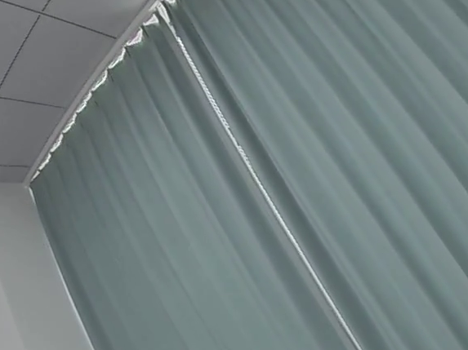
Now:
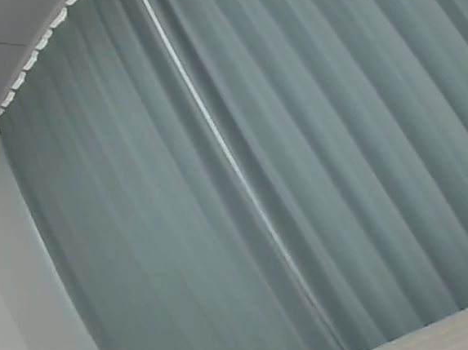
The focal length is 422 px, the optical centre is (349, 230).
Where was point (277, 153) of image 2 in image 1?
[333, 218]
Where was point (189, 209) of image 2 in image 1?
[236, 277]
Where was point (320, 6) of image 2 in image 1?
[374, 66]
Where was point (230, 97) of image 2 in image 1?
[282, 160]
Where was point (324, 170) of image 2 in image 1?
[384, 233]
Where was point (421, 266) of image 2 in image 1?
out of view
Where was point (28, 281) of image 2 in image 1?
[60, 349]
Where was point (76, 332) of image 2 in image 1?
out of view
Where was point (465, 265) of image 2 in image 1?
out of view
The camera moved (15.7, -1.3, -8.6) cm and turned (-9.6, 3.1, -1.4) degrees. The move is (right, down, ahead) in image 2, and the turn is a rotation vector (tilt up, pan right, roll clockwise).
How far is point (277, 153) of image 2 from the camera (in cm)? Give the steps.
Match in image 1: (333, 218)
Lens distortion: small
With the camera's turn undone = (333, 218) rotated by (9.6, -3.1, 1.4) degrees = (311, 145)
Parallax in x = 311 - 277 = 34 px
Pixels from centre = 311 - 349 = -38 px
Depth = (focal length * move right - pixels from centre * move ahead) / parallax = (422 * 15.7 - (-38) * (-8.6)) / 34 = (6625.4 - 326.8) / 34 = 6298.6 / 34 = 185.3 cm
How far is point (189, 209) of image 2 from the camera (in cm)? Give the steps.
Match in image 1: (236, 277)
Lens distortion: too large to triangulate
Estimated depth ~ 203.6 cm
